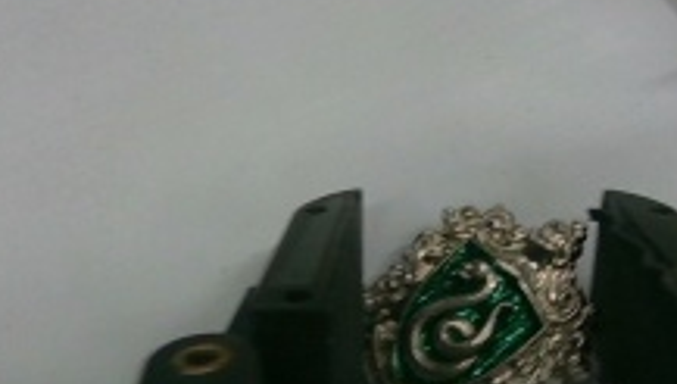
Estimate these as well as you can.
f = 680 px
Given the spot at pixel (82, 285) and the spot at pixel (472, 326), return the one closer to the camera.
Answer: The spot at pixel (472, 326) is nearer.
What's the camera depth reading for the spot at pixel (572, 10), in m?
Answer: Depth: 0.140 meters.
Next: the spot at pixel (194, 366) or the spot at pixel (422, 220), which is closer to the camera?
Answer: The nearer one is the spot at pixel (194, 366).
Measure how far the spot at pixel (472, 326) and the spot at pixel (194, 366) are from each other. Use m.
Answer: Straight line: 0.046 meters.
